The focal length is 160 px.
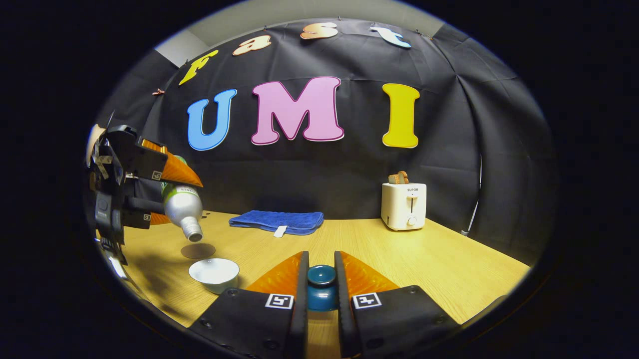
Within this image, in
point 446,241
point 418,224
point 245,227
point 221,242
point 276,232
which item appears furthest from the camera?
point 245,227

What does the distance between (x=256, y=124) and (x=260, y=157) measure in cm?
16.1

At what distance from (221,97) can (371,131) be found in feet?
2.342

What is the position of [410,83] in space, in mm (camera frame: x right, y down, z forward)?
(378, -479, 467)

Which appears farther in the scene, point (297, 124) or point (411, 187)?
point (297, 124)

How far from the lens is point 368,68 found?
0.483 meters

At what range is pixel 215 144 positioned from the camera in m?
0.615

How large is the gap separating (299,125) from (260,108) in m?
0.198

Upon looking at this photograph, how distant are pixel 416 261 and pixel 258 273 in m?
0.322

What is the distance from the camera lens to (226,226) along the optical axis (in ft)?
1.801

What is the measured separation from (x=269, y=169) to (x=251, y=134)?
19.0cm

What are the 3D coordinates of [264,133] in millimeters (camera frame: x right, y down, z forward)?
(-228, -233, 604)

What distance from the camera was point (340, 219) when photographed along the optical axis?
68.7 centimetres

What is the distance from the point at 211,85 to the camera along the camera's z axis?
1.753 ft

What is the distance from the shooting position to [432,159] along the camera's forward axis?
1.782ft

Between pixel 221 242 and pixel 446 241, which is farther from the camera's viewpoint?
pixel 221 242

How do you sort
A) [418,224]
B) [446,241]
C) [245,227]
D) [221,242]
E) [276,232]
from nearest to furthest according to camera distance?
[446,241] → [221,242] → [418,224] → [276,232] → [245,227]

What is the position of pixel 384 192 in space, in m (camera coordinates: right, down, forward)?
(0.253, 0.040, 0.591)

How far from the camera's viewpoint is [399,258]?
29.0 cm

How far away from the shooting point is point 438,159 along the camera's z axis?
0.530 metres

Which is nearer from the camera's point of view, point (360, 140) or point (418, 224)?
point (418, 224)

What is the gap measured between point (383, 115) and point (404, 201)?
0.379 metres

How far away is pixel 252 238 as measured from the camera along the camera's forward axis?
44.8 centimetres
